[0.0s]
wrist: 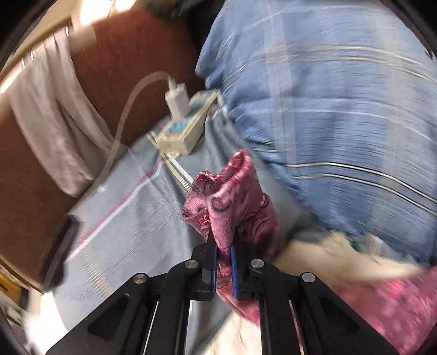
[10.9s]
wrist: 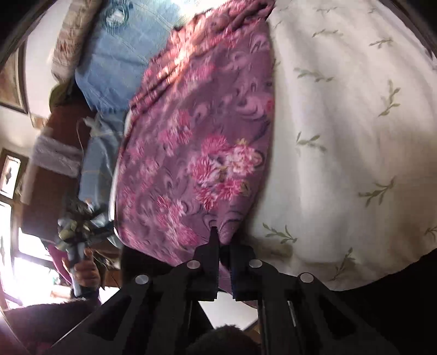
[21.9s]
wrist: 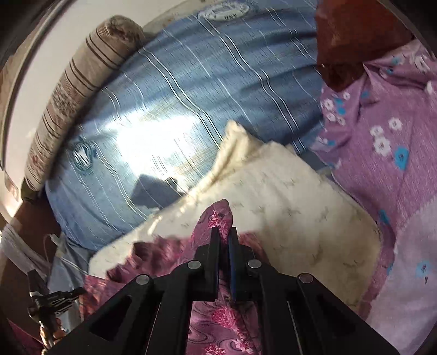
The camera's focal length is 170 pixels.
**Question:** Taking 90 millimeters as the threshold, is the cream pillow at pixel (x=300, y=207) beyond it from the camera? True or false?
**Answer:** true

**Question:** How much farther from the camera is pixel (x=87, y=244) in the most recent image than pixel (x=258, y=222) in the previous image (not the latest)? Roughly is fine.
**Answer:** 435 millimeters

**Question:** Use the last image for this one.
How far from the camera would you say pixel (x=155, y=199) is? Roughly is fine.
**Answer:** 456 millimeters

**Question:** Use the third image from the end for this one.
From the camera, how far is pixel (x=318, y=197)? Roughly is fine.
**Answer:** 215 millimeters

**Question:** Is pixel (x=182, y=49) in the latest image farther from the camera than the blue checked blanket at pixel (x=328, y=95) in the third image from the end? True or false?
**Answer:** true

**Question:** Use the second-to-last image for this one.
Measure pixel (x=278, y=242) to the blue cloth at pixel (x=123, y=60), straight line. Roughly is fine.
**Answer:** 699 millimeters

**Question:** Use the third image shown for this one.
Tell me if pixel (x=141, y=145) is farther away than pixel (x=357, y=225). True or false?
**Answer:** true

